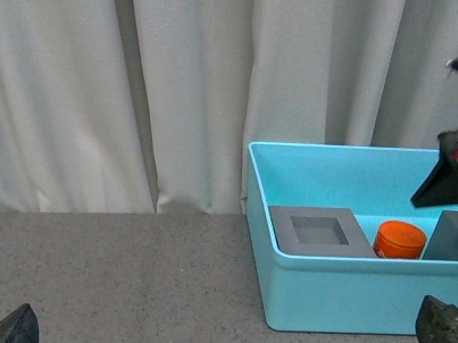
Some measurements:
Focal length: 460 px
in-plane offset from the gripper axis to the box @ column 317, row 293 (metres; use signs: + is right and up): (0.12, -0.19)
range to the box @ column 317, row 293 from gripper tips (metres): 0.33
